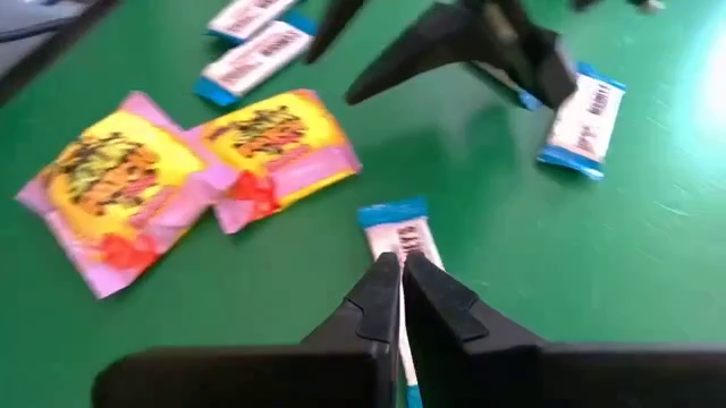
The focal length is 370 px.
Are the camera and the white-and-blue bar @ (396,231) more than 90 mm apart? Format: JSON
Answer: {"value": true}
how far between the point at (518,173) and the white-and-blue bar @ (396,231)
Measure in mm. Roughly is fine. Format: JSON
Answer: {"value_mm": 84}
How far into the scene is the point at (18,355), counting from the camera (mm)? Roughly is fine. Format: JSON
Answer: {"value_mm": 147}
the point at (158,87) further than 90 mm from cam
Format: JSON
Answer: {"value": true}
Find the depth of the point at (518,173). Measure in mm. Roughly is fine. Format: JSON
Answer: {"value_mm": 207}
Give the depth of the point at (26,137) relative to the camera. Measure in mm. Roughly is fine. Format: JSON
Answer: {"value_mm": 206}
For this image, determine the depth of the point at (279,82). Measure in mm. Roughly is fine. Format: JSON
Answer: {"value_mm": 237}
